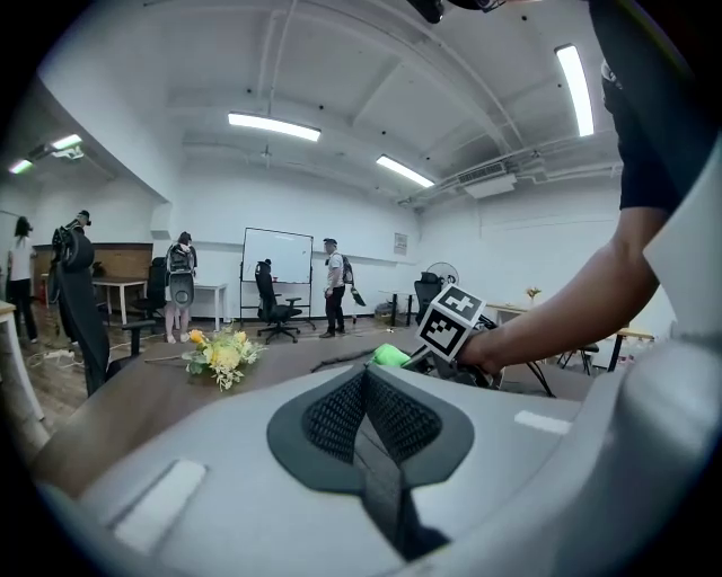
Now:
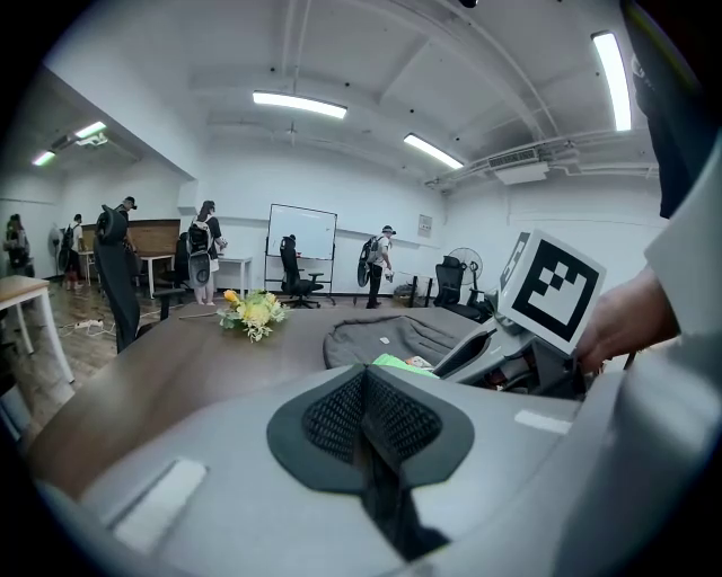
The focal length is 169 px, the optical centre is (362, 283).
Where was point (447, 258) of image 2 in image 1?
[425, 274]
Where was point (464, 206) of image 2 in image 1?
[437, 222]
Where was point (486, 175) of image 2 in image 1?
[457, 191]
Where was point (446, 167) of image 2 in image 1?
[417, 186]
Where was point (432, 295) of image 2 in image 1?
[413, 311]
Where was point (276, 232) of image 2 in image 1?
[251, 257]
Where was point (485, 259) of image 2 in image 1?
[461, 272]
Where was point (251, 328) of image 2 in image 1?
[219, 374]
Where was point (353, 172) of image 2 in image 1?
[328, 195]
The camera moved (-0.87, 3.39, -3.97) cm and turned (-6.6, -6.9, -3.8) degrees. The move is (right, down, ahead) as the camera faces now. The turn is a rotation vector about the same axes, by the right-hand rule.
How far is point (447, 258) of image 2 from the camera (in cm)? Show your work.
Same point in image 1: (425, 274)
Lens distortion: small
With the camera's turn undone = (425, 274) rotated by (6.6, 6.9, 3.8) degrees = (451, 258)
Parallax in x = 451 - 447 = 4 px, too small to triangulate
Depth ≈ 238.3 cm
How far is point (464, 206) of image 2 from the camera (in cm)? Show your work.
Same point in image 1: (437, 222)
Lens distortion: too large to triangulate
Depth ≈ 358.5 cm
